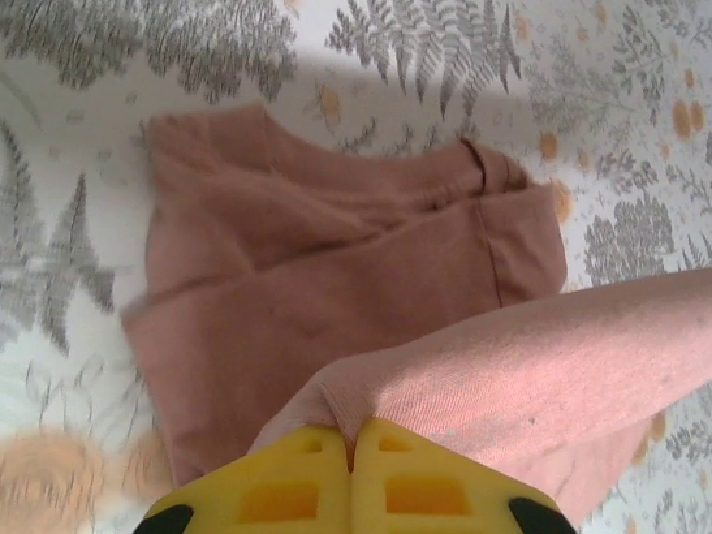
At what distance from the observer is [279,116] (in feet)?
0.73

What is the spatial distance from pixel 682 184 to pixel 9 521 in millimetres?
556

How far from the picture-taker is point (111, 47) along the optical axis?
18.2 centimetres

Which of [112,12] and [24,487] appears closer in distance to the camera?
[24,487]

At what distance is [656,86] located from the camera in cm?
46.3

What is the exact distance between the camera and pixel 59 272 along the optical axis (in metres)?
0.17

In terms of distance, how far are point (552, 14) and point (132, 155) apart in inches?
12.64

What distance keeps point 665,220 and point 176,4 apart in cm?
44.1

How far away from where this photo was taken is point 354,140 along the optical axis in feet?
0.82

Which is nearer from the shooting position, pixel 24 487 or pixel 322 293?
pixel 24 487

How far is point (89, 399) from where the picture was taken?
0.17m

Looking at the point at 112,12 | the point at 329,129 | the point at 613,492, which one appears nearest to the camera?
the point at 112,12

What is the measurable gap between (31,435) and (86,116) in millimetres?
110

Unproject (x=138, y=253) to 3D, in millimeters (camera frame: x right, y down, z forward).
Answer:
(-81, -5, 185)

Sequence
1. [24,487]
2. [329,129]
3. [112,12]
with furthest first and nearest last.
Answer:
[329,129], [112,12], [24,487]

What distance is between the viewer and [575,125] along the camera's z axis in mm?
375

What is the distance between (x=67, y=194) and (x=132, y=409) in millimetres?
80

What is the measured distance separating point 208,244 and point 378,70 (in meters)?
0.13

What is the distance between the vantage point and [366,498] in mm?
65

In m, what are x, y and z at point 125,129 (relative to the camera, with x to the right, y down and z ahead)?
(-0.085, -0.051, 0.184)

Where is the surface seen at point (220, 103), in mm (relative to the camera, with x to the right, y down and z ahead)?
(-56, -68, 207)

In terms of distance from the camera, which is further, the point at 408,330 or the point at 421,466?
the point at 408,330

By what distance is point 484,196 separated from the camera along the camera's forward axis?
0.947ft
